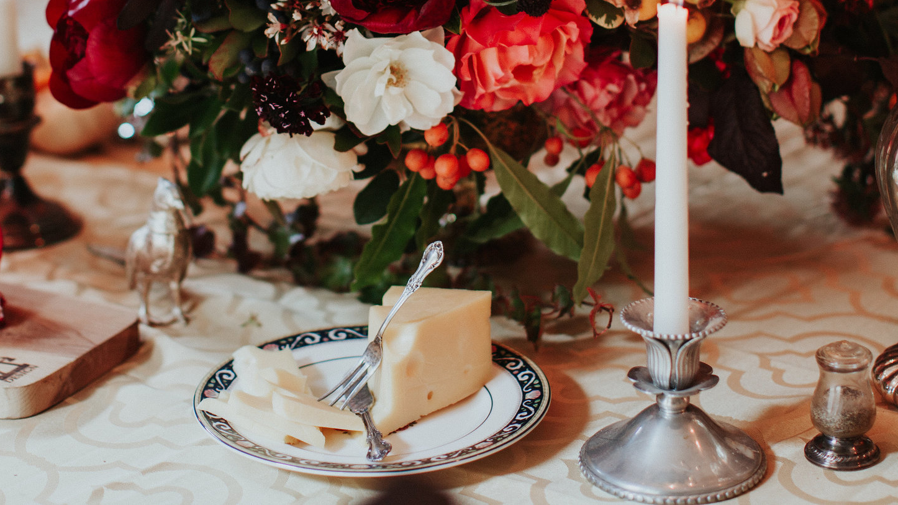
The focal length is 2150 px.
max dimension of the white plate with blue rim: 18.4 cm
